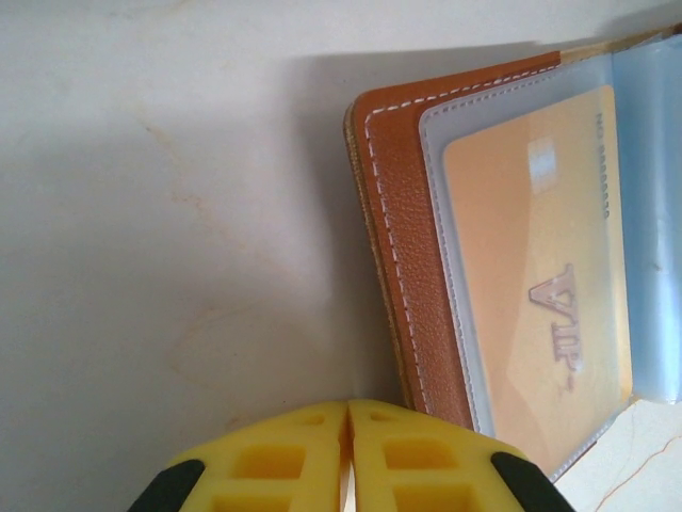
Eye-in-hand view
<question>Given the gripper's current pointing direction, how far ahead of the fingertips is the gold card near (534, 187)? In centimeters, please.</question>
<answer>1.1cm.</answer>
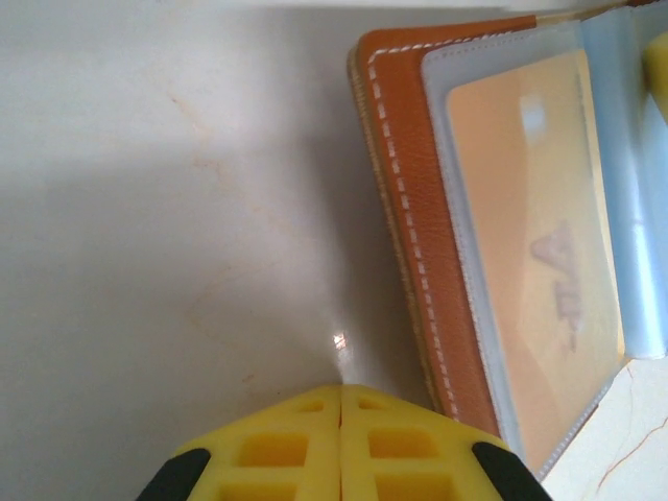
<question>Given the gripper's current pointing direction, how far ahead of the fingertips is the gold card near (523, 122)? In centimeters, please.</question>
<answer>1.4cm.</answer>
